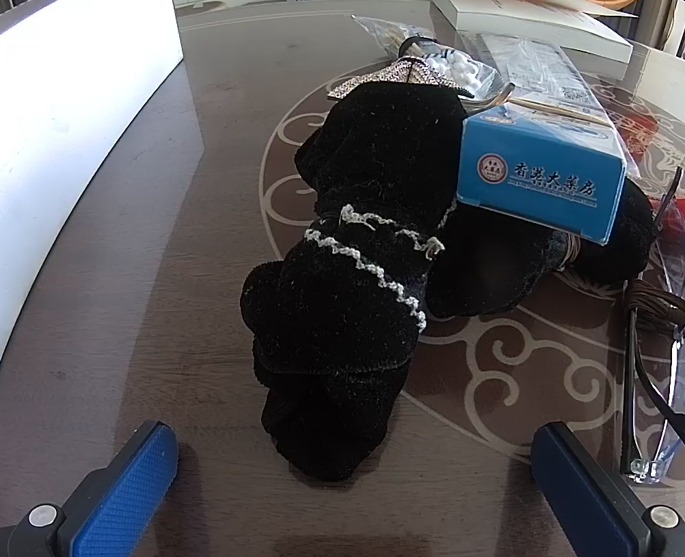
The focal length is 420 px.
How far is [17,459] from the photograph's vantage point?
4.03 inches

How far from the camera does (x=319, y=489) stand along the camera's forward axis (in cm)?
10.3

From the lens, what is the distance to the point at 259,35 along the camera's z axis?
0.335m

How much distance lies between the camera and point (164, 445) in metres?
0.098

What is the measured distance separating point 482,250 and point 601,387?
0.065 metres

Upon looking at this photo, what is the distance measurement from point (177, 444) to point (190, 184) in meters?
0.125

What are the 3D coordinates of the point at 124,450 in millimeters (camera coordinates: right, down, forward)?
(-53, 41, 85)

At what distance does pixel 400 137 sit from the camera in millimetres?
100

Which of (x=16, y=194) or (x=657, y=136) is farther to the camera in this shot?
(x=657, y=136)

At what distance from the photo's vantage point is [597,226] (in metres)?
0.086

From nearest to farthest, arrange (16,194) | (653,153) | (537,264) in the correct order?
(537,264), (16,194), (653,153)

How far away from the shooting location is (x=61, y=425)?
0.112m

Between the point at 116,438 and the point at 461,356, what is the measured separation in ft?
0.369

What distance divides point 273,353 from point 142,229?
11.5cm

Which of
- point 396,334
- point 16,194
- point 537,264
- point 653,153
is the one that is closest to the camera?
point 396,334

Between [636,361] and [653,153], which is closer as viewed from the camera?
[636,361]

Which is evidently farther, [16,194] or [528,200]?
[16,194]

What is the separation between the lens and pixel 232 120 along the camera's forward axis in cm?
22.6

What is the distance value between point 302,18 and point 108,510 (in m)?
0.432

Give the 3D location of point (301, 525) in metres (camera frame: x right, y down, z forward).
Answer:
(-0.011, 0.064, 0.096)

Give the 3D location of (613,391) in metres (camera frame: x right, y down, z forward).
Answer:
(0.091, 0.037, 0.116)

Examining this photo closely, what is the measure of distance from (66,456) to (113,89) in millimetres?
203

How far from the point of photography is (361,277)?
0.085 metres
